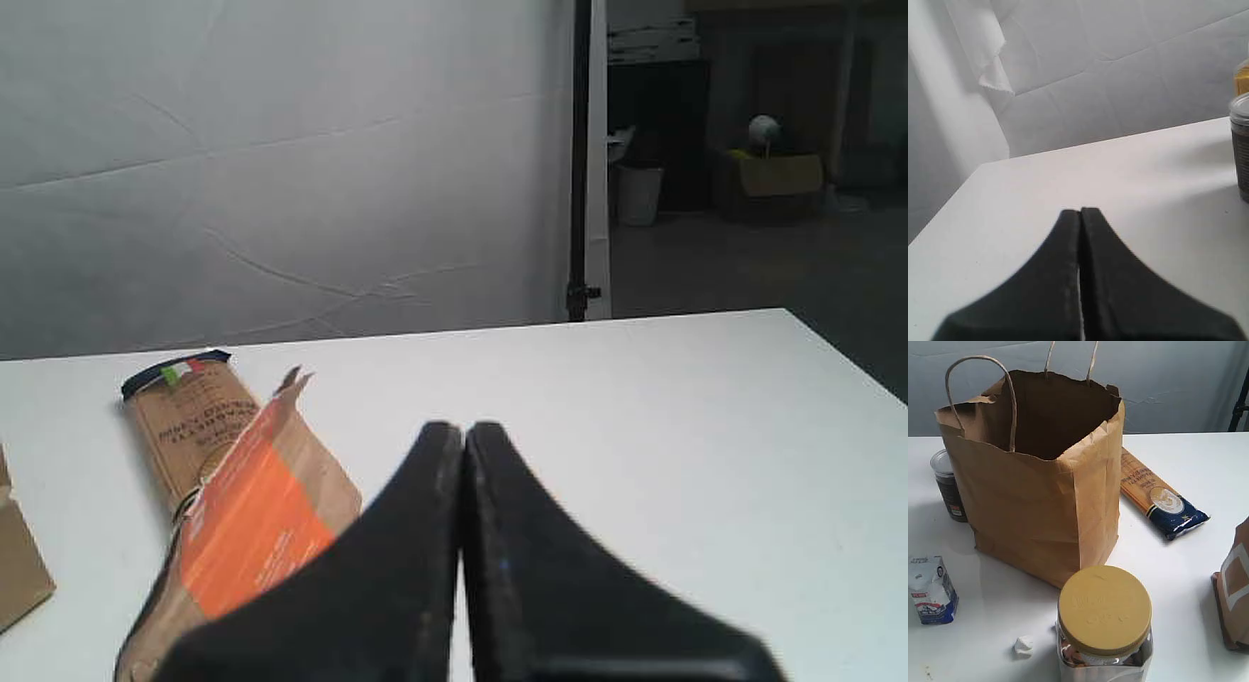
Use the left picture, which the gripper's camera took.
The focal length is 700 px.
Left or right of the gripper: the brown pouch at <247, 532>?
left
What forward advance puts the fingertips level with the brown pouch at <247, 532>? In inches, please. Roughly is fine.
3
